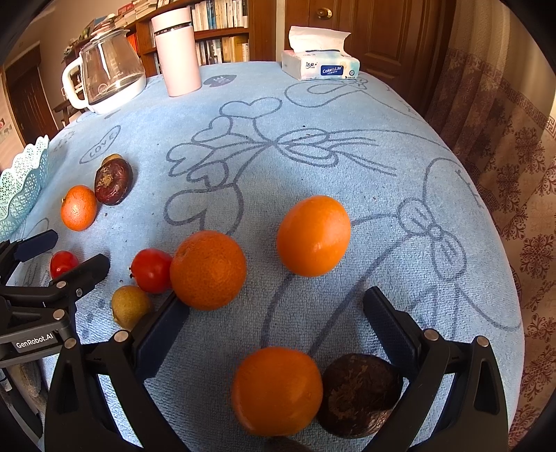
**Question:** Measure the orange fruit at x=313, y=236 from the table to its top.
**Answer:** 3.2cm

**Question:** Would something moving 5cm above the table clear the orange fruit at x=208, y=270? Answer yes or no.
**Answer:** yes

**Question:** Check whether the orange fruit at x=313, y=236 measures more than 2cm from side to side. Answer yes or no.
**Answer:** yes

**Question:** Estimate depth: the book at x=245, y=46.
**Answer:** 73.5cm

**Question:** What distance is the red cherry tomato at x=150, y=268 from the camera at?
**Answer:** 9.5cm

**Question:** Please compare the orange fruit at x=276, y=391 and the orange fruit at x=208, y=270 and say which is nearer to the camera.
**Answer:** the orange fruit at x=276, y=391

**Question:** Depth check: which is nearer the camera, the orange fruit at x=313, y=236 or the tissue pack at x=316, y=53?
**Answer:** the orange fruit

